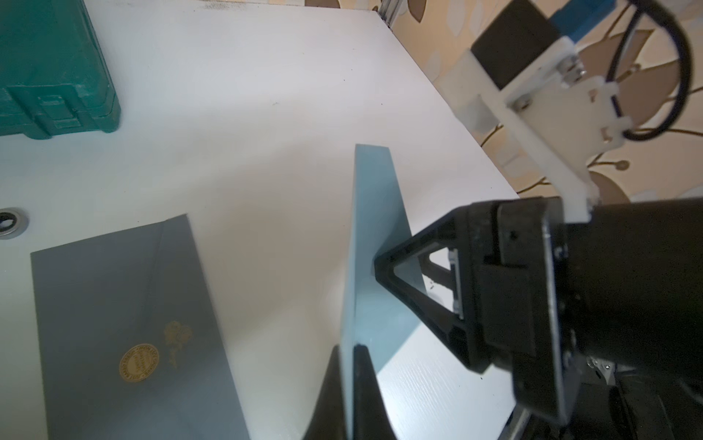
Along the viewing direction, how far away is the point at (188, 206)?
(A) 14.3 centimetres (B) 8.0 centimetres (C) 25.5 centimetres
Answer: C
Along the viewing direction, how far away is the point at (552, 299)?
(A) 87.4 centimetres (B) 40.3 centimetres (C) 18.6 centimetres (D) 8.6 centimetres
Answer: D
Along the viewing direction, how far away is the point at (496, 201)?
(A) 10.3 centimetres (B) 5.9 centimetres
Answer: A
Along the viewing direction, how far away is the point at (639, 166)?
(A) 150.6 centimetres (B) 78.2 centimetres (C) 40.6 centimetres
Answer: C
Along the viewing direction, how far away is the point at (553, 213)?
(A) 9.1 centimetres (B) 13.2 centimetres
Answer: A
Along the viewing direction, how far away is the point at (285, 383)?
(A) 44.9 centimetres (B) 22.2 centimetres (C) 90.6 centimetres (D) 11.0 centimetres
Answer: B
